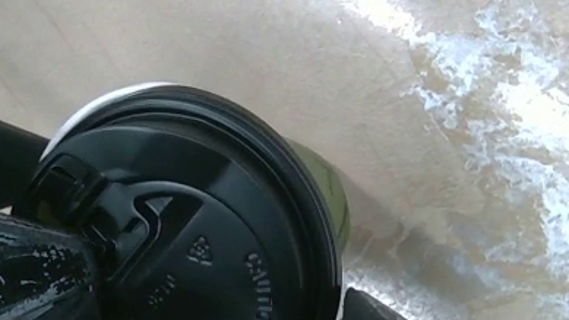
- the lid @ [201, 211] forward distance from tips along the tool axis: 6 mm
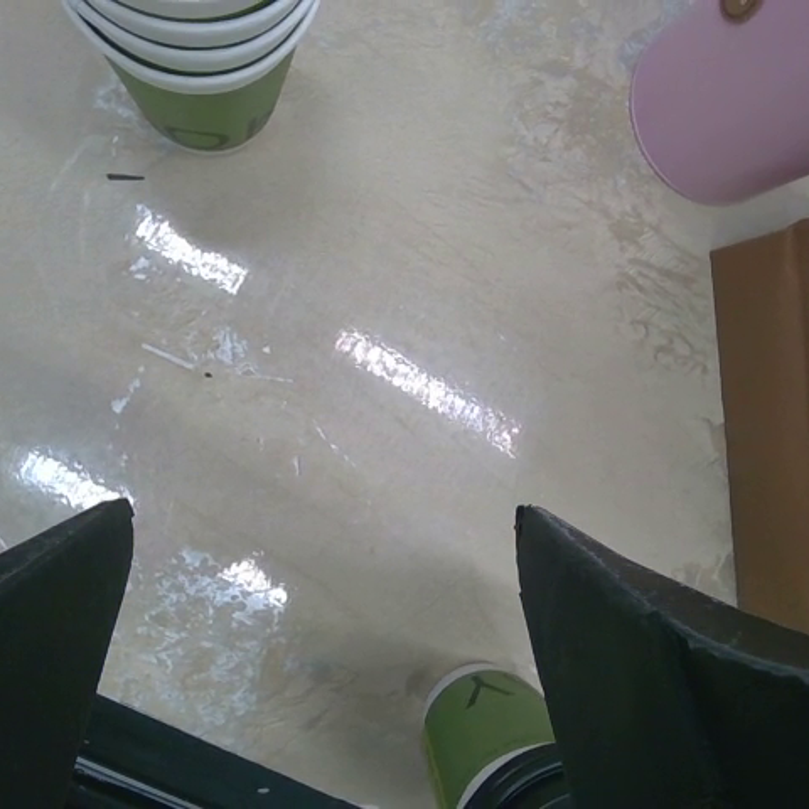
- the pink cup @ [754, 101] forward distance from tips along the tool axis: 201 mm
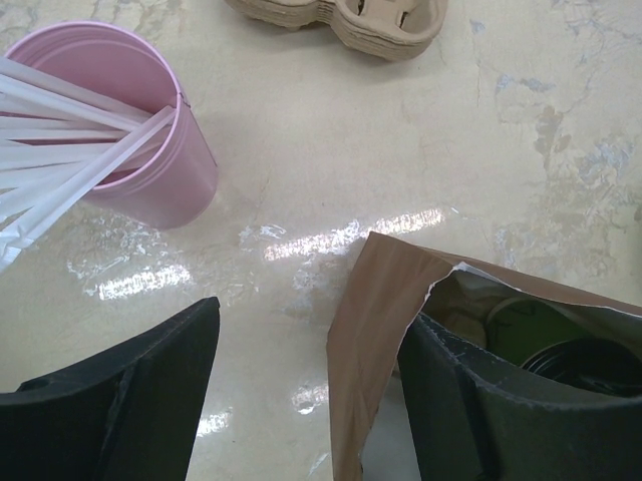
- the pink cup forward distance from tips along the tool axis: 187 mm
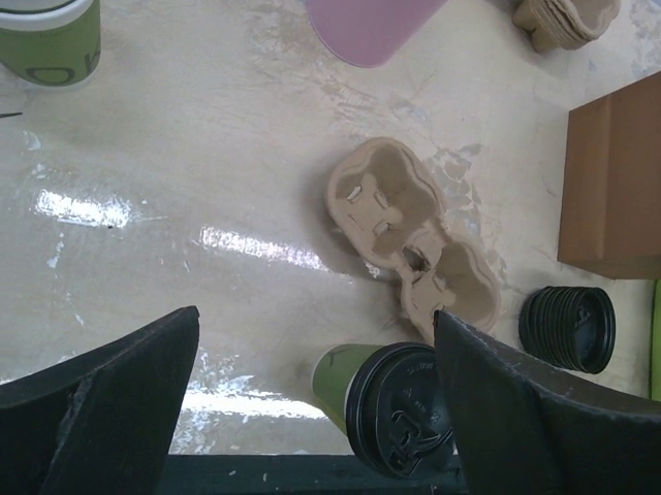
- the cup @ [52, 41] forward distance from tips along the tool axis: 164 mm
